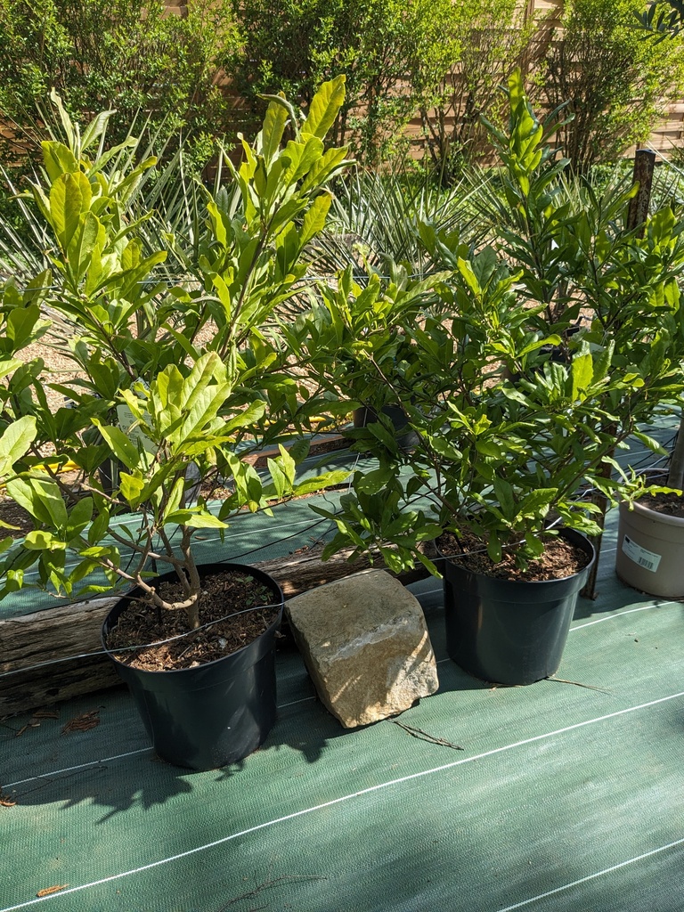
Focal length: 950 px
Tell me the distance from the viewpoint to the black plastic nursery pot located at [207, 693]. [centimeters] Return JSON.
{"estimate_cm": 139}
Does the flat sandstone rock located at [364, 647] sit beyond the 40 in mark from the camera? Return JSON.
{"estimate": true}
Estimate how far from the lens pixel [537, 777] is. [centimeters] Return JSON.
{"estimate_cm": 142}
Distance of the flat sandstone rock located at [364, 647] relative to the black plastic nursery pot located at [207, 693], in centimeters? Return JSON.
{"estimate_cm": 27}
